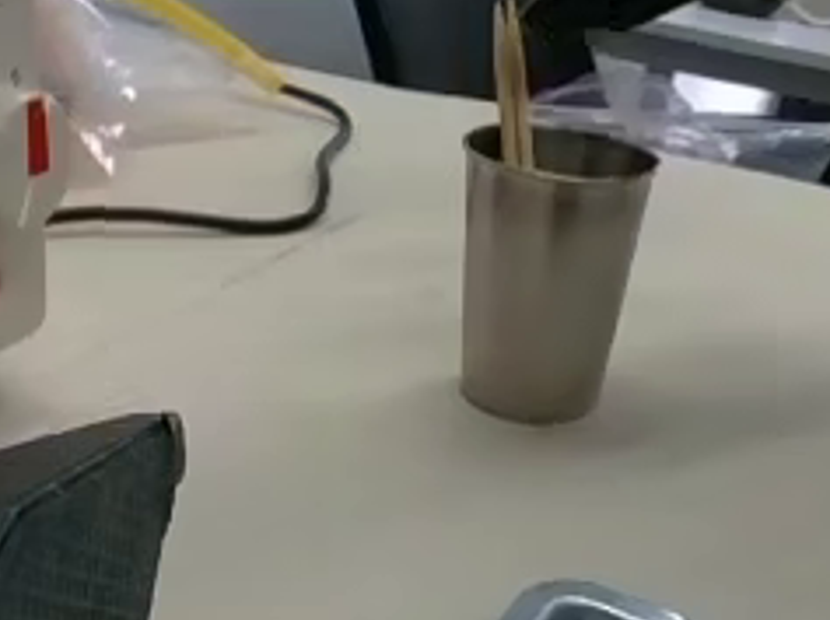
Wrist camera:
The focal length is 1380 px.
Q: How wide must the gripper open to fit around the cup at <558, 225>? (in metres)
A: That'd be about 0.05 m.
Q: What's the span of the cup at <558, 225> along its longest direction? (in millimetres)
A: Maybe 95 mm.
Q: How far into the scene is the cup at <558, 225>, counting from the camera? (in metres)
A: It's about 0.41 m away.
